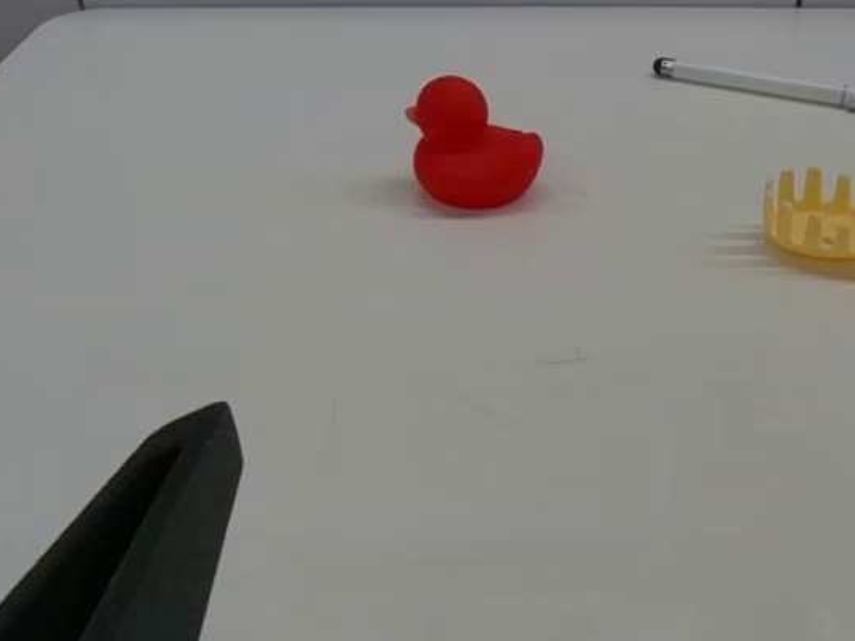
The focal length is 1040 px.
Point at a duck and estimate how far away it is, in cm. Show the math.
Position in the image: (476, 150)
Opposite edges: (410, 107), (521, 196)
Size in the image = sqrt((521 - 410)^2 + (196 - 107)^2) = 142 px
Real size ≈ 5.2 cm
Distance = focal length * real size / size in the image = 1040 * 5.2 / 142 = 38.1 cm
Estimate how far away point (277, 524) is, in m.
0.271
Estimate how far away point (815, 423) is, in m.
0.304
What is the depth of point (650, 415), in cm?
30.6
